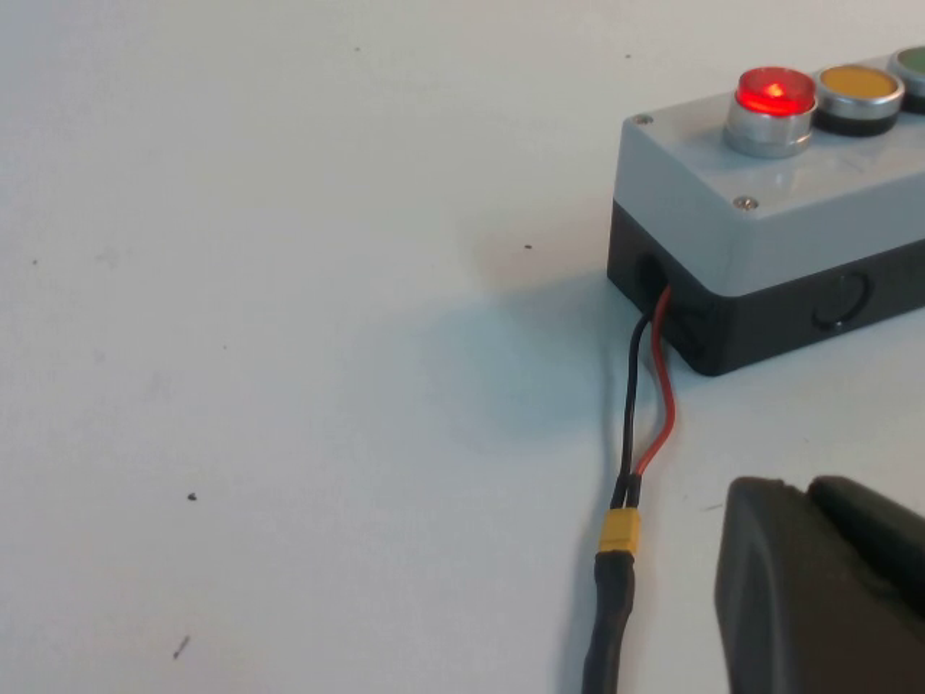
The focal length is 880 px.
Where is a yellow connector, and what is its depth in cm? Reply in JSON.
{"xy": [625, 531], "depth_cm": 24.5}
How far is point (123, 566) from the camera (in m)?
0.254
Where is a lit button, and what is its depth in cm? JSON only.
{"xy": [773, 94], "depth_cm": 27.3}
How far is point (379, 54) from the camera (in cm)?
53.1
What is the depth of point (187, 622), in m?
0.239
